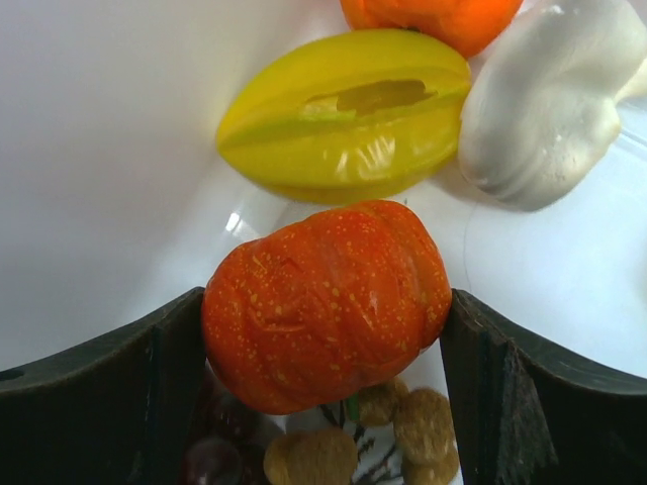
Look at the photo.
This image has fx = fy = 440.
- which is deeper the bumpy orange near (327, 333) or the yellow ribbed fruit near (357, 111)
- The yellow ribbed fruit
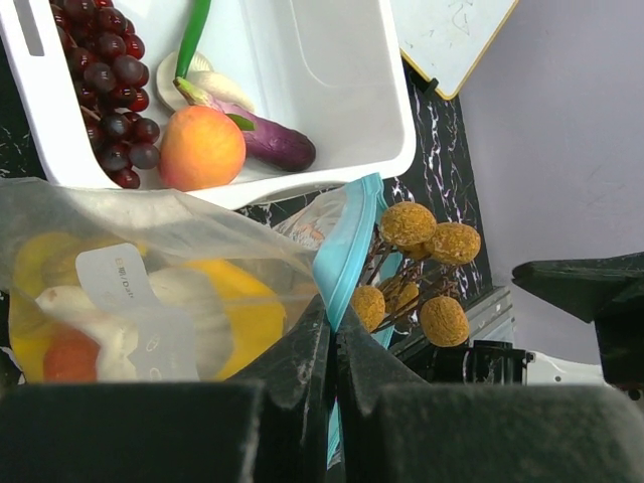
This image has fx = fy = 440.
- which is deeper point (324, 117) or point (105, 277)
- Point (324, 117)
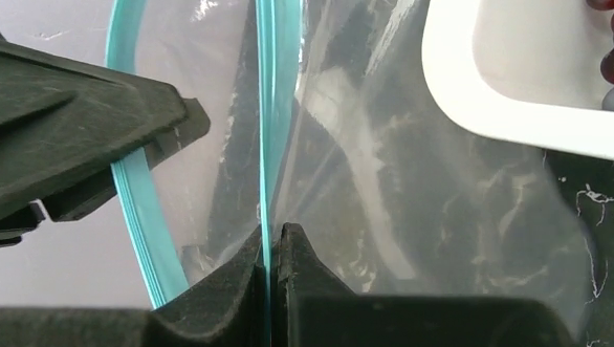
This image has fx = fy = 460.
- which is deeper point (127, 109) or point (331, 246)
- Point (331, 246)
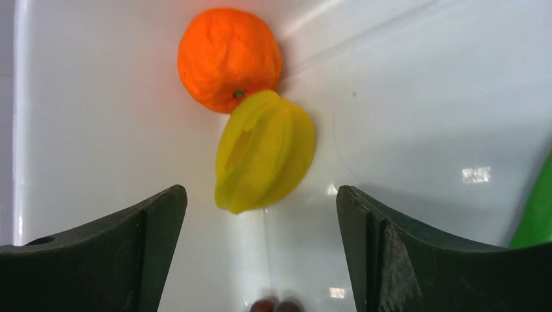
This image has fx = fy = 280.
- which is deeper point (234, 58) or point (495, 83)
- Point (234, 58)
